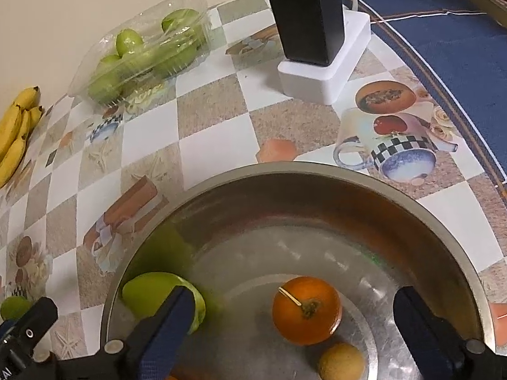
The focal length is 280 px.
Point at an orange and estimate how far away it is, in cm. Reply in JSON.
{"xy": [312, 323], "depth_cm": 13.0}
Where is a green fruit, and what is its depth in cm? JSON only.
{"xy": [146, 292], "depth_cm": 14.4}
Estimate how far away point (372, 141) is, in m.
0.195
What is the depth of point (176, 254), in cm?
17.4
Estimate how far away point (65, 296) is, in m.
0.194
